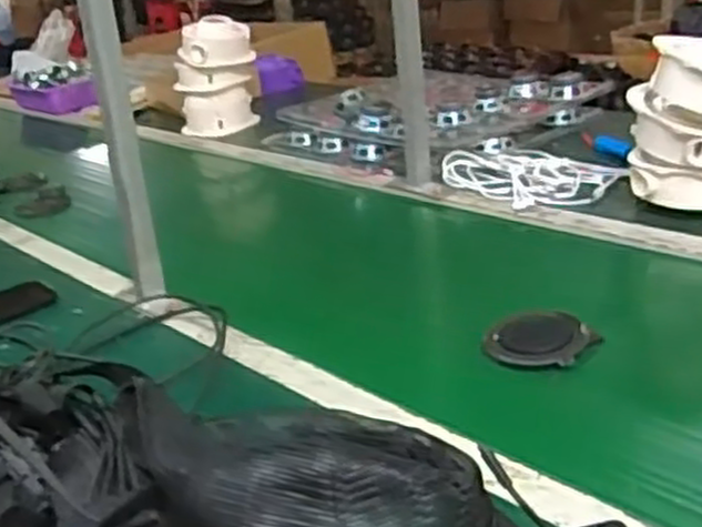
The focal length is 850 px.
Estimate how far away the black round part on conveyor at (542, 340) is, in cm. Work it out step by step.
Opposite edges: (483, 340), (602, 340)
Real size ≈ 10.9 cm
Size in the image = 602 − 483 = 119 px
Depth = focal length × real size ÷ size in the image = 850 × 10.9 ÷ 119 = 77.9 cm
